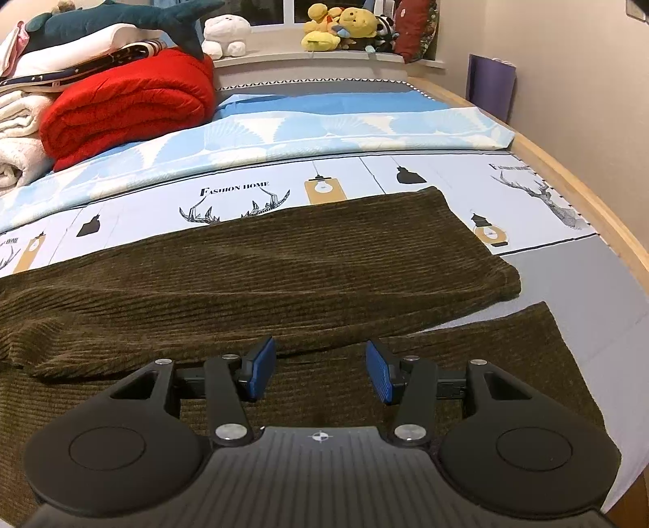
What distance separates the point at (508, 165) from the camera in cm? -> 59.6 centimeters
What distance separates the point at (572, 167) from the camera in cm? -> 77.8 centimeters
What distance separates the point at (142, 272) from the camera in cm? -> 35.7 centimeters
